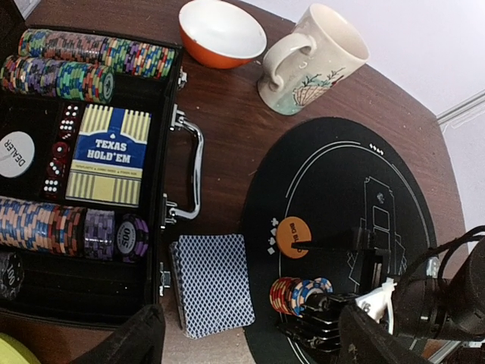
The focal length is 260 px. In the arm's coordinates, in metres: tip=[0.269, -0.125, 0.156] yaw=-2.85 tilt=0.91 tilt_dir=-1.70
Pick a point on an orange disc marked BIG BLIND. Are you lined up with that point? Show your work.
Orange disc marked BIG BLIND: pixel (293, 230)
Where the gripper would land if lowered straight down: (188, 299)
Offset right in the picture ≈ 0.122 m
Offset up in the picture ≈ 0.074 m
Picture right, in the arm's axes = (cos(yaw), sin(yaw)) = (cos(-2.85), sin(-2.85)) = (-0.958, -0.287)
Picture up, in the arm's axes = (-sin(yaw), cos(yaw)) = (0.287, -0.958)
Move = offset right × picture right + offset up × picture up = 0.122 × (-0.958, -0.287) + 0.074 × (0.287, -0.958) = (-0.096, -0.106) m
New position = tip + move = (0.269, -0.125) + (-0.096, -0.106) = (0.173, -0.231) m
Distance to move = √((-0.096)² + (-0.106)²) = 0.143 m
Lined up (within 0.02 m)? 0.143 ≥ 0.02, so no
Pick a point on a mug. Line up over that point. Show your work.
Mug: pixel (323, 49)
Where the gripper would land if lowered straight down: (188, 299)
Offset right in the picture ≈ 0.090 m
Offset up in the picture ≈ 0.229 m
Picture right, in the arm's axes = (cos(yaw), sin(yaw)) = (cos(-2.85), sin(-2.85)) = (-0.958, -0.287)
Picture up, in the arm's axes = (-sin(yaw), cos(yaw)) = (0.287, -0.958)
Move = offset right × picture right + offset up × picture up = 0.090 × (-0.958, -0.287) + 0.229 × (0.287, -0.958) = (-0.020, -0.245) m
New position = tip + move = (0.269, -0.125) + (-0.020, -0.245) = (0.249, -0.370) m
Distance to move = √((-0.020)² + (-0.245)²) = 0.246 m
Lined up to begin with (within 0.02 m)? 0.246 ≥ 0.02, so no
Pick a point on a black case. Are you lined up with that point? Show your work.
Black case: pixel (78, 292)
Where the gripper would land if lowered straight down: (188, 299)
Offset right in the picture ≈ -0.093 m
Offset up in the picture ≈ -0.005 m, after correcting for the viewing angle (in raw pixels, the point is above the landing spot)
Picture right, in the arm's axes = (cos(yaw), sin(yaw)) = (cos(-2.85), sin(-2.85)) = (-0.958, -0.287)
Picture up, in the arm's axes = (-sin(yaw), cos(yaw)) = (0.287, -0.958)
Move = offset right × picture right + offset up × picture up = -0.093 × (-0.958, -0.287) + (-0.005) × (0.287, -0.958) = (0.088, 0.031) m
New position = tip + move = (0.269, -0.125) + (0.088, 0.031) = (0.357, -0.094) m
Distance to move = √(0.088² + 0.031²) = 0.093 m
Lined up (within 0.02 m)? 0.093 ≥ 0.02, so no
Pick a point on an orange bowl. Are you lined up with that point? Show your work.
Orange bowl: pixel (221, 36)
Where the gripper would land if lowered straight down: (188, 299)
Offset right in the picture ≈ 0.010 m
Offset up in the picture ≈ 0.323 m
Picture right, in the arm's axes = (cos(yaw), sin(yaw)) = (cos(-2.85), sin(-2.85)) = (-0.958, -0.287)
Picture up, in the arm's axes = (-sin(yaw), cos(yaw)) = (0.287, -0.958)
Move = offset right × picture right + offset up × picture up = 0.010 × (-0.958, -0.287) + 0.323 × (0.287, -0.958) = (0.083, -0.312) m
New position = tip + move = (0.269, -0.125) + (0.083, -0.312) = (0.352, -0.437) m
Distance to move = √(0.083² + (-0.312)²) = 0.323 m
Lined up (within 0.02 m)? 0.323 ≥ 0.02, so no
